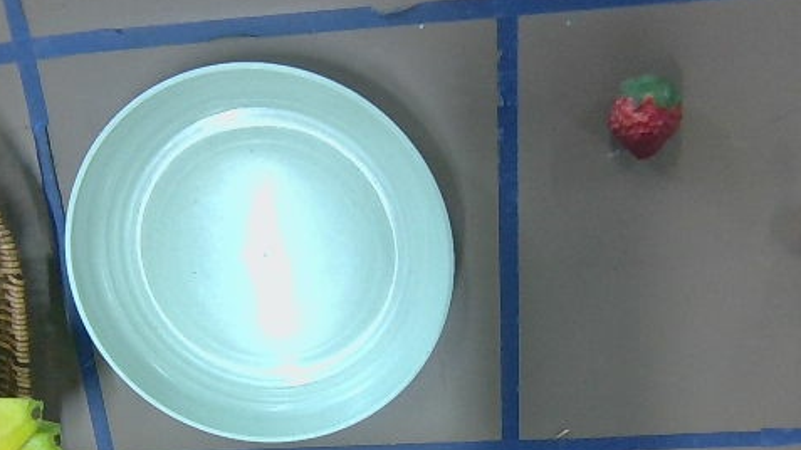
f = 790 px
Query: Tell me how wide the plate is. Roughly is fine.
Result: ~0.19m.
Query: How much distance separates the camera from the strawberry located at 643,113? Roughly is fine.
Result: ~0.36m.
